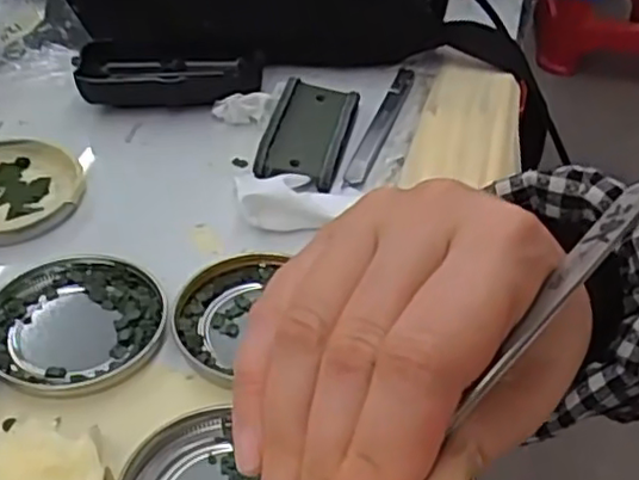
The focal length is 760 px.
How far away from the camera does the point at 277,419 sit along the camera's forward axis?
0.17m

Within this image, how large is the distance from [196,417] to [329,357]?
152 mm

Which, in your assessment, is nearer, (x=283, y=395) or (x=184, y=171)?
(x=283, y=395)

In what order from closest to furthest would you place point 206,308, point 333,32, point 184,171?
1. point 206,308
2. point 184,171
3. point 333,32

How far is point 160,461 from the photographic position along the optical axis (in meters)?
0.29

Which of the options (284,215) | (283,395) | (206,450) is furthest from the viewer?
(284,215)

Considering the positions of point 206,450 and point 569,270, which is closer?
point 569,270

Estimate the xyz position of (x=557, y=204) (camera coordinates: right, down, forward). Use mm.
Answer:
(80, -11, 251)

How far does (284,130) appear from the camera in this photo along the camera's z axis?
0.44 metres

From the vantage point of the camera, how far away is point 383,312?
0.535 ft

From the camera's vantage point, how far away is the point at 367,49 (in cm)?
52.6

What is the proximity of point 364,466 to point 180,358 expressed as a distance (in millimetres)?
191

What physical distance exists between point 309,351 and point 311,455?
0.02 metres

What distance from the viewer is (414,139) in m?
0.46

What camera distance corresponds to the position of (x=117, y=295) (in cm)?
35.8

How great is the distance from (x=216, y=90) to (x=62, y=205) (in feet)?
0.44

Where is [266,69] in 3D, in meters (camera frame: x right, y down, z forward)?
(-0.035, -0.113, 0.525)

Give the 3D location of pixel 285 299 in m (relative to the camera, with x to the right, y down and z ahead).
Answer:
(-0.008, 0.015, 0.187)

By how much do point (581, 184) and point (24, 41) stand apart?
0.42 metres

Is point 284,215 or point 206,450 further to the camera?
point 284,215

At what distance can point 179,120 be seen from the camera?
479 mm

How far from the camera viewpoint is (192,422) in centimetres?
29.8

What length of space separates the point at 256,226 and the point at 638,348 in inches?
8.48
